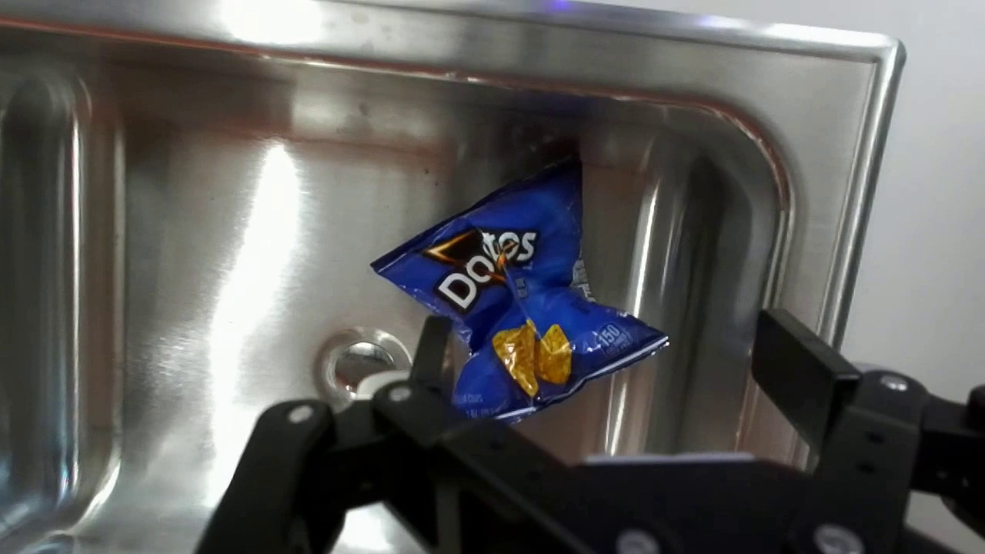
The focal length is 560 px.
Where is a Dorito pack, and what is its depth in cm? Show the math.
Position in the image: (531, 308)
Edge pixels: (471, 207), (569, 396)
Span in the image = √((569 - 471)² + (396 - 207)²) = 213 px
Real span ≈ 11.8 cm
Distance from the camera = focal length · real span / span in the image = 560 · 11.8 / 213 = 31.0 cm
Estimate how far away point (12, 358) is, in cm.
34.0
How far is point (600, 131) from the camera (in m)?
0.334
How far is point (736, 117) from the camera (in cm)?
23.5
